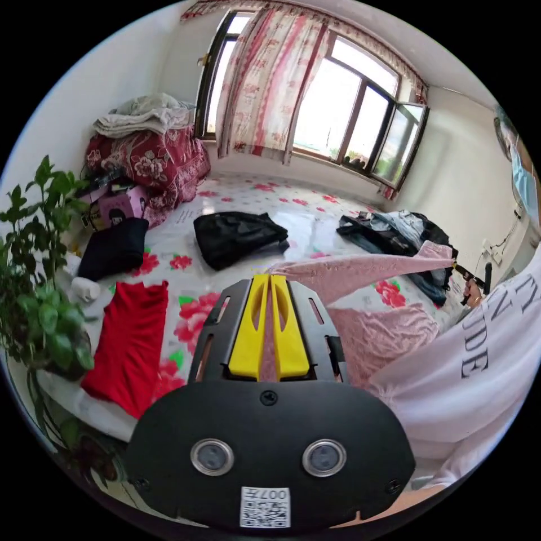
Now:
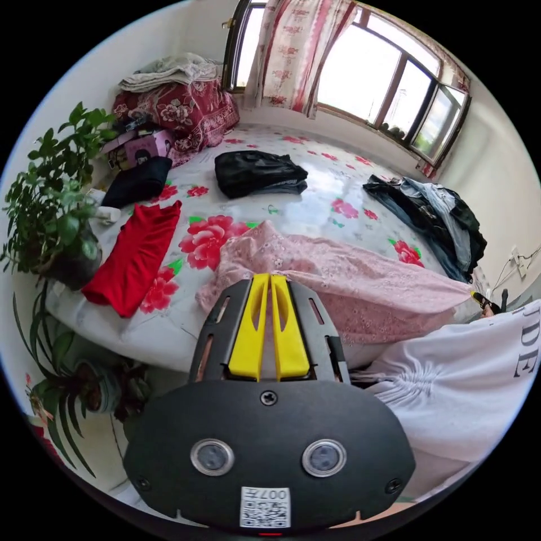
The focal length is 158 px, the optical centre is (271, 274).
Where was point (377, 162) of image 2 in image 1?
[342, 196]
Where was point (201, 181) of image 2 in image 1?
[182, 248]
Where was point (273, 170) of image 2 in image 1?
[256, 235]
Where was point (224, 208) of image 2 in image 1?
[212, 284]
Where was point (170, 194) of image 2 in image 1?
[152, 266]
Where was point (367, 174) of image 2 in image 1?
[337, 215]
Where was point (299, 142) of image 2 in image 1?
[270, 190]
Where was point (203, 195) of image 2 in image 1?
[187, 267]
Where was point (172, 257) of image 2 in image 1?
[170, 348]
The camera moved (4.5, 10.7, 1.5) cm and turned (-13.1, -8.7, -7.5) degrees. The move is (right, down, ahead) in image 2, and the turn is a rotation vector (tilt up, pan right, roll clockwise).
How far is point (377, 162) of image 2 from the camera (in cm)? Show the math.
Same point in image 1: (342, 196)
Lens distortion: too large to triangulate
Estimated depth ≈ 132.8 cm
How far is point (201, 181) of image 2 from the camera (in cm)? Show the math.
Same point in image 1: (182, 248)
Lens distortion: too large to triangulate
Estimated depth ≈ 52.0 cm
